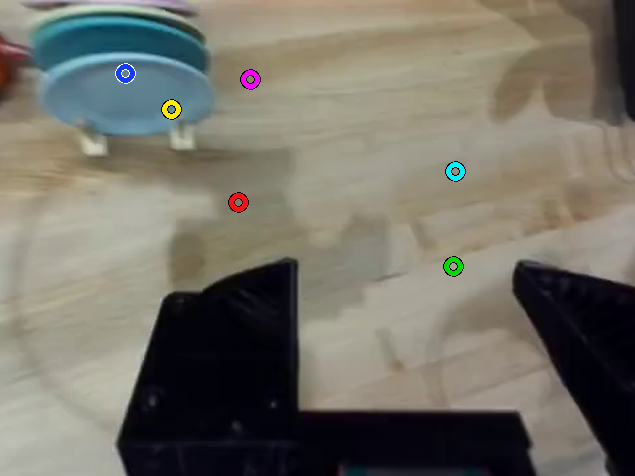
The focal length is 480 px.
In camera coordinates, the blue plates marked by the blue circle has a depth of 297 mm.
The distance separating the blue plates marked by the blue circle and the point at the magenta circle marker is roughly 144 mm.
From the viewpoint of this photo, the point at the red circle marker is 418 mm away.
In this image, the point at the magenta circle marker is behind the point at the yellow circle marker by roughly 69 mm.
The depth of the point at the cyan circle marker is 478 mm.
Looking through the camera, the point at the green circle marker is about 474 mm away.
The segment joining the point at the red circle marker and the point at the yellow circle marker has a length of 99 mm.
